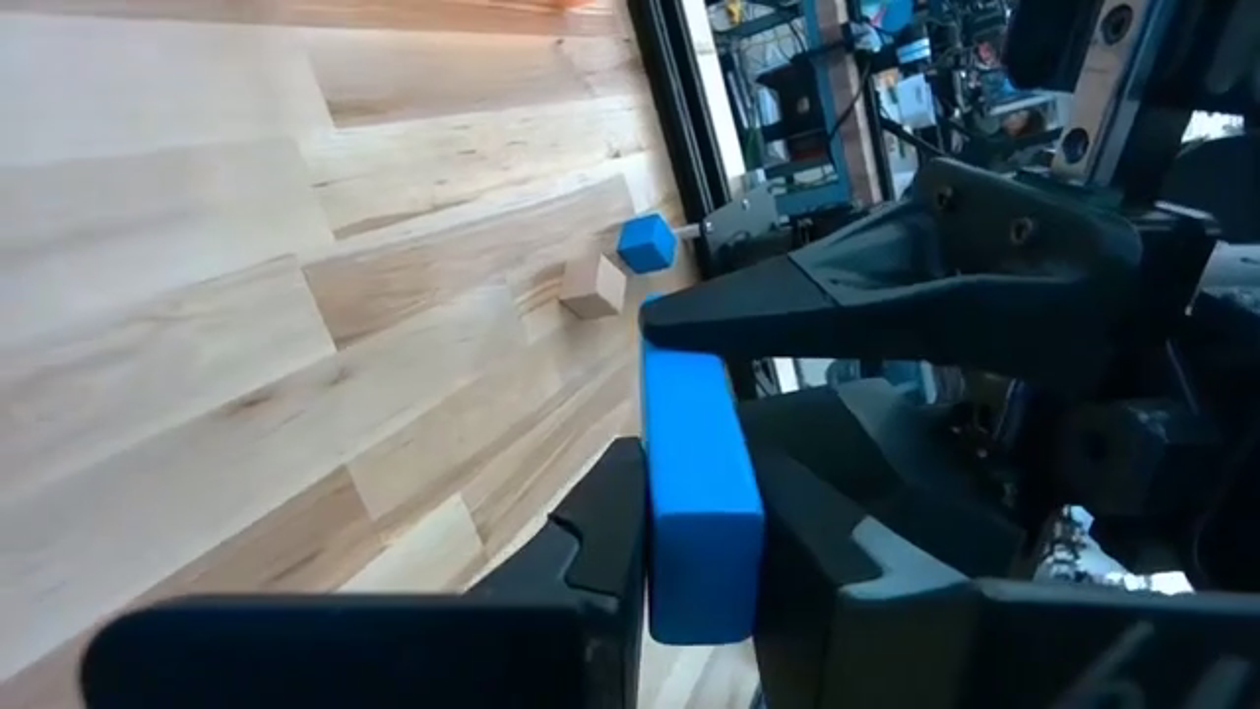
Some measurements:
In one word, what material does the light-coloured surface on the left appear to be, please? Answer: Wood
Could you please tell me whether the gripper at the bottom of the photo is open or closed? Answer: The gripper is closed around a blue block.
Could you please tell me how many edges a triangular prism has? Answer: A triangular prism has nine edges.
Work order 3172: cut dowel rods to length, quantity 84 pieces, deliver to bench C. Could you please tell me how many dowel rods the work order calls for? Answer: 84 pieces
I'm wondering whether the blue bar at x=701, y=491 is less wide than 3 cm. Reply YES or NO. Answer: YES
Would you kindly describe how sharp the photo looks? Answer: The photo looks a little soft and blurry, especially in the background.
